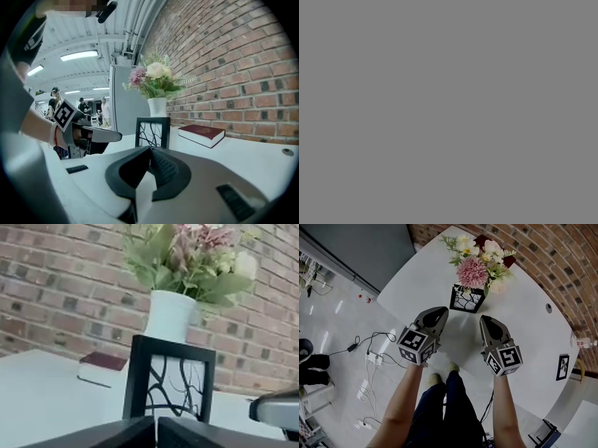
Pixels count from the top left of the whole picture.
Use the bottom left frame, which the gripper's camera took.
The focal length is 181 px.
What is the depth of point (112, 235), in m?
0.565
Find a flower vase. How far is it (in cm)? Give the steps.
Position in the image: (171, 317)
Opposite edges: (150, 312), (192, 320)
Span in pixels = sqrt((192 - 150)**2 + (320 - 312)**2) = 43 px
Real span ~ 5.0 cm
Distance from the camera = focal length * real span / span in pixels = 181 * 5.0 / 43 = 21.0 cm
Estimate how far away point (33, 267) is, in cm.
51.9
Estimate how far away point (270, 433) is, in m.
0.331
